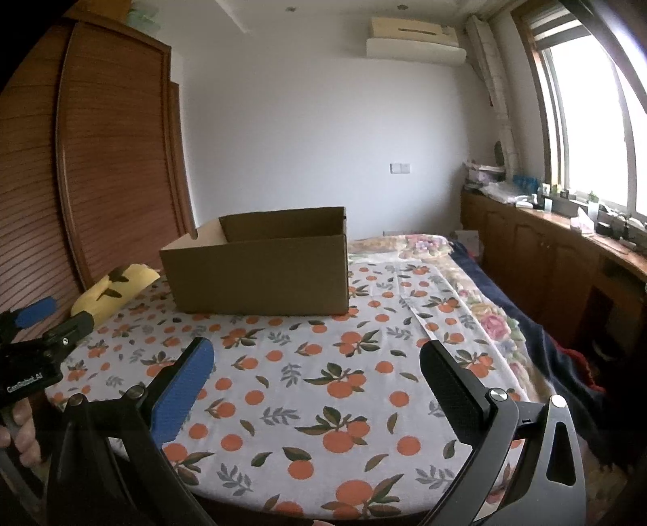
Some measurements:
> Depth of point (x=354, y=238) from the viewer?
~225.1 centimetres
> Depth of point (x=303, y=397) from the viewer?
~23.4 centimetres
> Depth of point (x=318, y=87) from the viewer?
~172.4 centimetres
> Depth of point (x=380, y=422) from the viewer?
~19.5 centimetres
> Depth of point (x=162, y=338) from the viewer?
~33.4 centimetres
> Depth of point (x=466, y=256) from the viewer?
~114.1 centimetres
